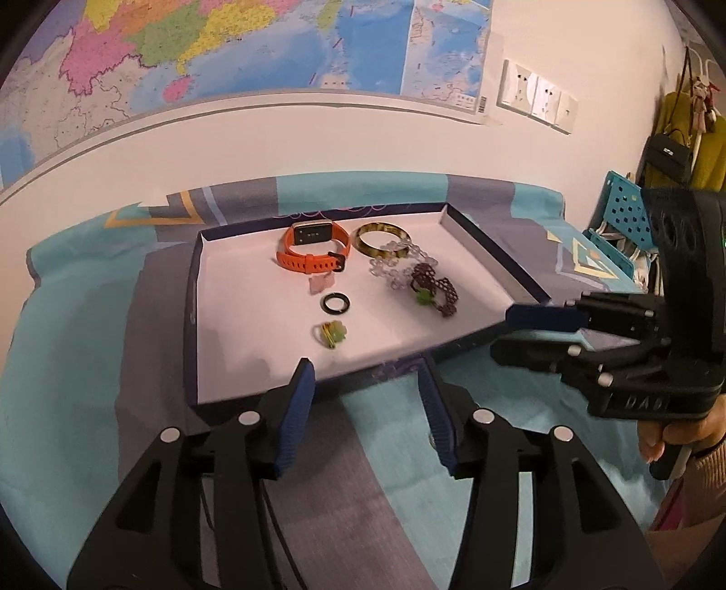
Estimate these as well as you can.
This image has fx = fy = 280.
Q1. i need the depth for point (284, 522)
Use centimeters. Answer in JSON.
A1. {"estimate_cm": 11}

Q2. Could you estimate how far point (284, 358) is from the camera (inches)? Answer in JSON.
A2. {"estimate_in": 7}

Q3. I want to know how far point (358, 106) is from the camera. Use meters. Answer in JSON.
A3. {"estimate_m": 0.30}

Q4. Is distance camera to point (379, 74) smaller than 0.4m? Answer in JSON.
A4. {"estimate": true}

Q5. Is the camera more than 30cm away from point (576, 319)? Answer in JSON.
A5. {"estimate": false}

